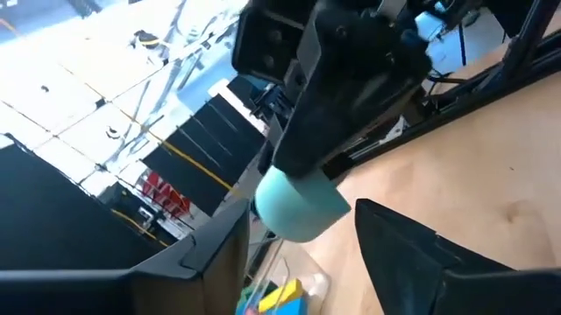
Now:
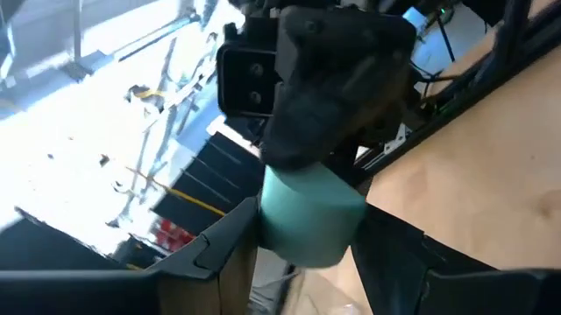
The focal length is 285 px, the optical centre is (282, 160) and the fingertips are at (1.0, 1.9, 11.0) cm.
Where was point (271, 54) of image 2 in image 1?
[294, 27]
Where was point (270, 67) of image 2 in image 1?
[290, 42]
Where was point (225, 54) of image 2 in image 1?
[248, 17]
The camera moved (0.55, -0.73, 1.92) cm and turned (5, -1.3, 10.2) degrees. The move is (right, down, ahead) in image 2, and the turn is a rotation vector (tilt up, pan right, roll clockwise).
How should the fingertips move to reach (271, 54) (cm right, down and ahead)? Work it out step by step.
Match in image 1: (294, 27)
Lens distortion: small
Corrected for the turn = (294, 27) rotated by (-5, 1.3, -10.2) degrees = (279, 55)
Parallax in x = 279 - 271 = 8 px, too small to triangulate
Depth by eye: about 17.5 cm
Right of the camera = (x - centre x) * depth / focal length = (271 - 282) * 17.5 / 285 = -0.7 cm
Down from the camera = (y - centre y) * depth / focal length = (54 - 160) * 17.5 / 285 = -6.5 cm
From the fingertips = (right, down, depth) - fingertips = (-0.7, -6.5, 17.5) - (1.0, 1.9, 11.0) = (-1.7, -8.4, 6.5) cm
Between the fingers? no
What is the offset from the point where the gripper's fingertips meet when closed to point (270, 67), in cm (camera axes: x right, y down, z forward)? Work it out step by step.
Match in image 1: (290, 42)
Lens distortion: small
Corrected for the turn = (290, 42) rotated by (-5, 1.3, -10.2) degrees = (278, 70)
Parallax in x = 278 - 270 = 8 px, too small to triangulate
Depth by eye: about 17.9 cm
Right of the camera = (x - centre x) * depth / focal length = (270 - 282) * 17.9 / 285 = -0.8 cm
Down from the camera = (y - centre y) * depth / focal length = (67 - 160) * 17.9 / 285 = -5.8 cm
From the fingertips = (right, down, depth) - fingertips = (-0.8, -5.8, 17.9) - (1.0, 1.9, 11.0) = (-1.8, -7.7, 6.9) cm
Between the fingers? no
